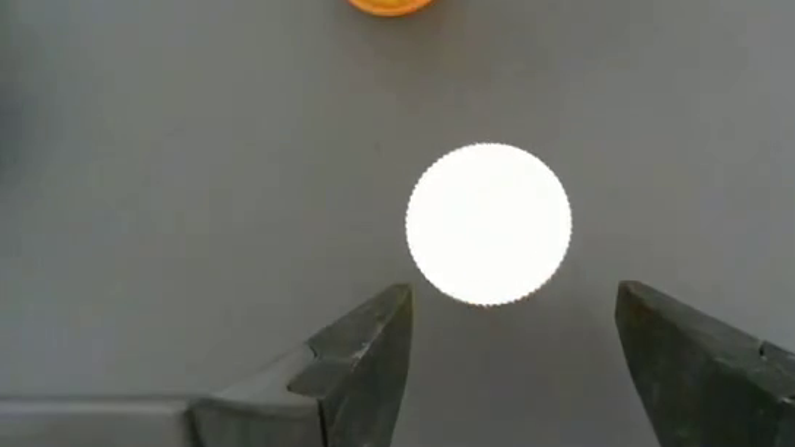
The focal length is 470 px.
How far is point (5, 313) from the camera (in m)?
0.144
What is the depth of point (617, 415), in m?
0.130
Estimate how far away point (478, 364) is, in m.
0.134
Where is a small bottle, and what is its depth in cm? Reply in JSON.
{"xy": [488, 224], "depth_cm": 7.9}
